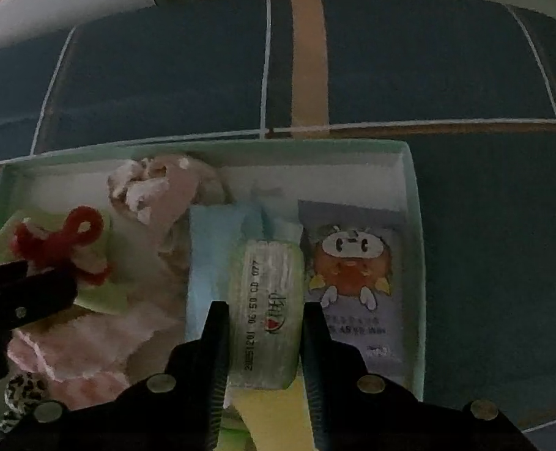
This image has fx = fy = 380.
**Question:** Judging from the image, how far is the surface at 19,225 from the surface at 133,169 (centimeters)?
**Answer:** 8.8

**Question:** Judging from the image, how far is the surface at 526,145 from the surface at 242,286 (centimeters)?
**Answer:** 24.0

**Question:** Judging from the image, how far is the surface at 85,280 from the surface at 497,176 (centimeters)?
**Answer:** 25.8

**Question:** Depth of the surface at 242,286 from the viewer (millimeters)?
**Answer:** 112

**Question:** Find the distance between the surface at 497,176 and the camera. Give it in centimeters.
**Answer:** 22.7

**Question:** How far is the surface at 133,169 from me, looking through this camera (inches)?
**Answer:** 8.9

